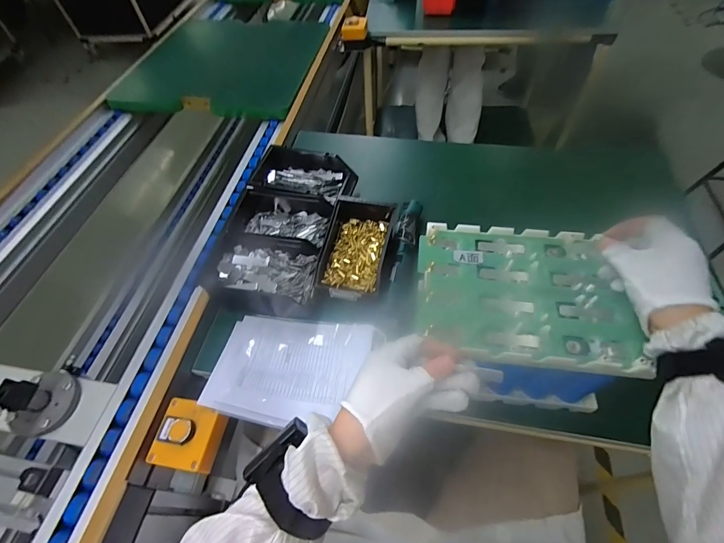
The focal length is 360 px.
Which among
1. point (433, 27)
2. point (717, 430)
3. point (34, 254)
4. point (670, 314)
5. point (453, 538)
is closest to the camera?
point (717, 430)

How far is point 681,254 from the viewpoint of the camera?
33.0 centimetres

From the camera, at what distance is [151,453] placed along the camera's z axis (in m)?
0.439

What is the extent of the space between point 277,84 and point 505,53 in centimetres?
147.4

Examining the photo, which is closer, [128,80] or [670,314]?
[670,314]

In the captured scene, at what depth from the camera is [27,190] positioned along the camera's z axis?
2.464 ft

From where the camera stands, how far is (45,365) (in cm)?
85.0

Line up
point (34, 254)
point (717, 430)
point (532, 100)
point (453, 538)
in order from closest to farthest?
point (717, 430)
point (453, 538)
point (34, 254)
point (532, 100)

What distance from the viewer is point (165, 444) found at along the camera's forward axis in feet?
1.452

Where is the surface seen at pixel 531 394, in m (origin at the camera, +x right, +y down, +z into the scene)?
(0.223, 0.161, 0.471)

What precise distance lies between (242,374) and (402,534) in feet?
0.921

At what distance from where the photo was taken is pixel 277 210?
0.660 metres

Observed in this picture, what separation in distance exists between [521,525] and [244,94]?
1663mm

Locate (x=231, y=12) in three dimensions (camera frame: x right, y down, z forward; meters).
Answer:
(-0.449, -0.886, 1.230)

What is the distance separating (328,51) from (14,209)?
0.877 meters

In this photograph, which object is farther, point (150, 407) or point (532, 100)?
point (532, 100)

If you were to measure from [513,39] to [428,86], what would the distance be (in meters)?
0.397

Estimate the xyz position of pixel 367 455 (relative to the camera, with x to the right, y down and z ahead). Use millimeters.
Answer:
(5, 155, 302)

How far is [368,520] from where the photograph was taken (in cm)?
41.4

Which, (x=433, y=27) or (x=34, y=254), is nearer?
(x=34, y=254)

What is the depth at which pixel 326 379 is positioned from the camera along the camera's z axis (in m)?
0.512

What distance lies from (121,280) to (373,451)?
1.026m

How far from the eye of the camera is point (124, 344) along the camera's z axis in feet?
3.227
